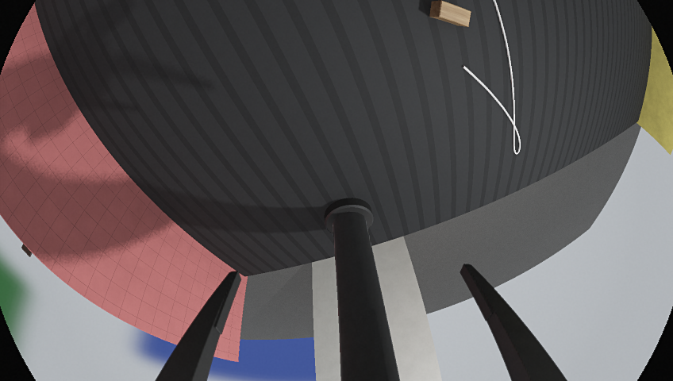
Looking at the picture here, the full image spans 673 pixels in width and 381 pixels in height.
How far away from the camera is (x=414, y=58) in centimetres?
23.2

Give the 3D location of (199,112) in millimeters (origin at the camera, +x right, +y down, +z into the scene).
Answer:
(-190, -109, 254)

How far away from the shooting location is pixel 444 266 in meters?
2.071

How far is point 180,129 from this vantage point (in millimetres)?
266

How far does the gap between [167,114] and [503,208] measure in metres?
2.122

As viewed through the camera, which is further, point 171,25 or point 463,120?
point 463,120

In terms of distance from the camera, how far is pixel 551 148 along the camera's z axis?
33.4 cm

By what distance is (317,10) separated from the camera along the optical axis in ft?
0.620

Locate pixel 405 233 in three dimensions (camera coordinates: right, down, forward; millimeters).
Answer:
(155, 97, 472)

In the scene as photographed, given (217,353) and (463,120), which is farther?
(217,353)

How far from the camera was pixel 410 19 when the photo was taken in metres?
0.198

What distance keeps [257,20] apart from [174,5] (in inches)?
4.65

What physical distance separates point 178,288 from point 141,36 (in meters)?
0.451

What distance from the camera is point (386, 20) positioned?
199 millimetres

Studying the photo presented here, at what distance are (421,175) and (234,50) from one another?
339 millimetres

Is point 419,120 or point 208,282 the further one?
point 208,282

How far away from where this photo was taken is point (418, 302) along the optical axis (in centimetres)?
112.5

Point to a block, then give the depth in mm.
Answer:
(450, 13), 169 mm
